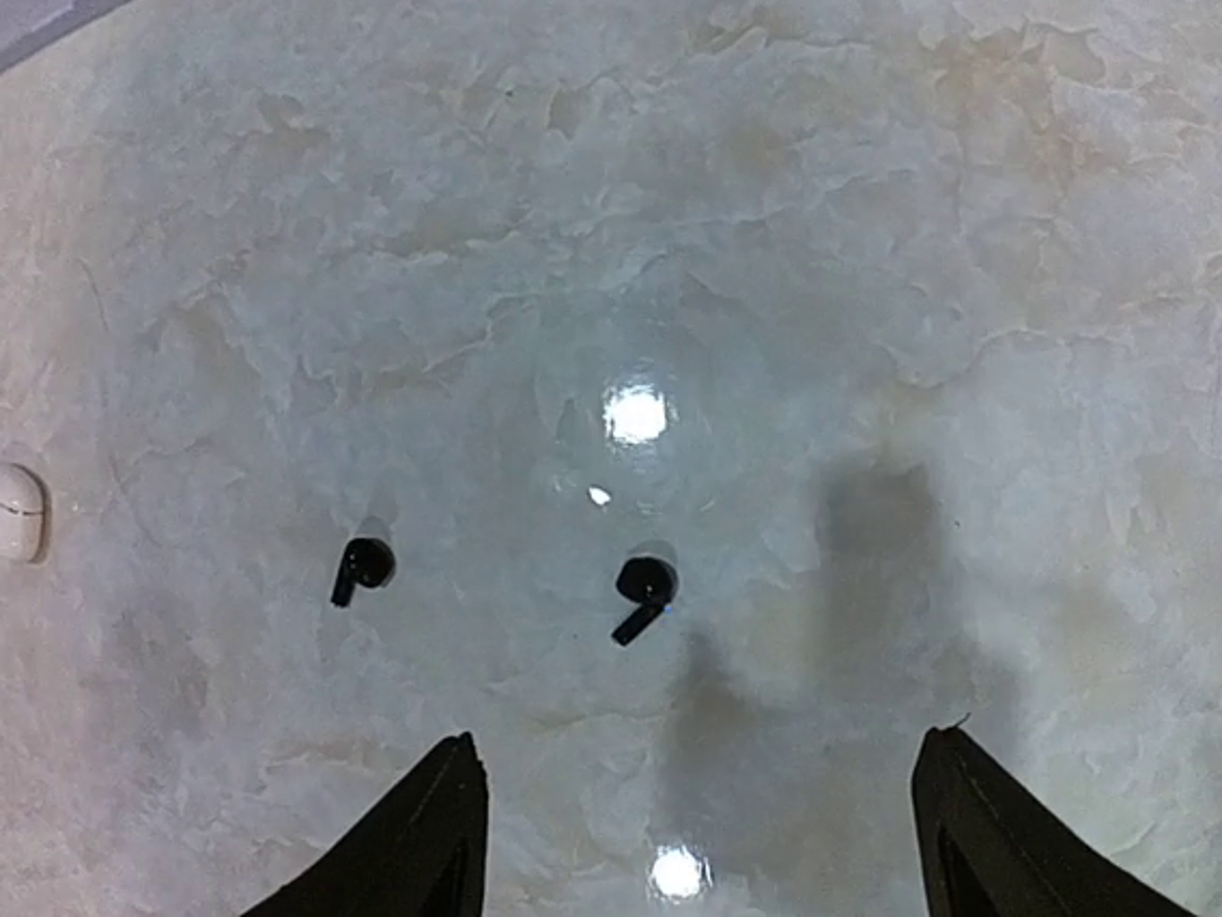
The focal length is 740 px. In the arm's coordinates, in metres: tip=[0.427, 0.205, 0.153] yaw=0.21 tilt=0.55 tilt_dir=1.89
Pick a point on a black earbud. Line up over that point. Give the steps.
Black earbud: pixel (648, 582)
Spot straight below the gripper: (728, 609)
Error right in the picture ≈ -0.025 m
Error up in the picture ≈ 0.011 m
Picture right, in the arm's axes = (cos(yaw), sin(yaw)) = (cos(0.21), sin(0.21)) = (0.978, 0.208)
Picture up, in the arm's axes = (-sin(yaw), cos(yaw)) = (-0.208, 0.978)
Move = error right * picture right + error up * picture up = -0.025 * (0.978, 0.208) + 0.011 * (-0.208, 0.978) = (-0.027, 0.006) m
New position = tip + move = (0.427, 0.205) + (-0.027, 0.006) = (0.400, 0.211) m
Distance to move = sqrt((-0.027)^2 + 0.006^2) = 0.028 m
Lined up to begin with (within 0.02 m)? 0.028 >= 0.02, so no
